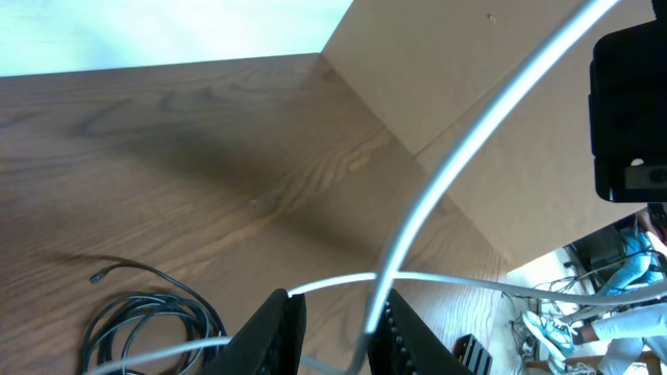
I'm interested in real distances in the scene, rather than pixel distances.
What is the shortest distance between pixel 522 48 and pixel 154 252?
792mm

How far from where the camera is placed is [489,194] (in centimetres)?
87.5

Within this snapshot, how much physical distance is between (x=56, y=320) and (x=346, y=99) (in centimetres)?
76.4

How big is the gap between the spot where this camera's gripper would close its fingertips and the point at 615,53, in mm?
142

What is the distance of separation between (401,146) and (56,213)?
77.5 centimetres

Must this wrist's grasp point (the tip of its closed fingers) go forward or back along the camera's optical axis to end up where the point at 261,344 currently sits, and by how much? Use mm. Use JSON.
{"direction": "back", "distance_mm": 31}

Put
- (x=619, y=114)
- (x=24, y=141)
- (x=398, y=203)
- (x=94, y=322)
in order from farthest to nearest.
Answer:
(x=398, y=203) → (x=24, y=141) → (x=94, y=322) → (x=619, y=114)

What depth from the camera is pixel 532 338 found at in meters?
2.197

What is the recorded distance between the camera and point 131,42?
1.712 ft

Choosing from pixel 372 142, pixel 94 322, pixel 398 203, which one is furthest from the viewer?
pixel 372 142

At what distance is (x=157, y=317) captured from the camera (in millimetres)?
377

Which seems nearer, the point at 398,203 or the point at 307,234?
the point at 307,234

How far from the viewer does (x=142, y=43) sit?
0.537 m

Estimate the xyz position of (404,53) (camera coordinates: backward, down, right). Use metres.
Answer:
(-0.862, -0.343, 0.176)

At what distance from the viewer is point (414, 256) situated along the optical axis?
700 mm

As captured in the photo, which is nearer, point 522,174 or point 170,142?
point 170,142

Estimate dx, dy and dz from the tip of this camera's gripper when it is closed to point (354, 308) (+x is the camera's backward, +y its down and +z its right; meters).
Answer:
(-0.443, 0.159, 0.031)

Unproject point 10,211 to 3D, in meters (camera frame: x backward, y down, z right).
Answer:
(-0.354, 0.025, -0.343)

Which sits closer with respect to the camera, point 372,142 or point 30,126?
point 30,126

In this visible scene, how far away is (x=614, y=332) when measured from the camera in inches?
72.38

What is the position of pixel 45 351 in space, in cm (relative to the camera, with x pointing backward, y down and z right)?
(-31.0, 15.1, -26.8)

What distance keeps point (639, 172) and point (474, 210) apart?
0.827 meters

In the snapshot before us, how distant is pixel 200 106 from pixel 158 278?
0.321 meters

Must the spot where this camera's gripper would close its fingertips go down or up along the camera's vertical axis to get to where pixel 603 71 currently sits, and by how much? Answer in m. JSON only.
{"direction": "up", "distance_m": 0.079}

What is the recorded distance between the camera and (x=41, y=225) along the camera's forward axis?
0.363 meters

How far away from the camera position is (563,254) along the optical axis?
331.3 centimetres

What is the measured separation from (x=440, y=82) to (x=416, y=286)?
0.502 meters
